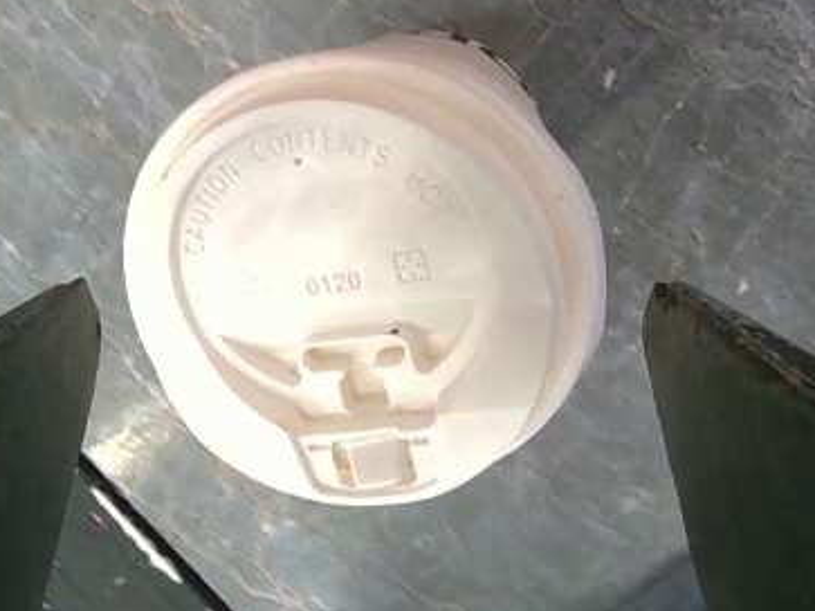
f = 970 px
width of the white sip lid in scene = 8.7cm
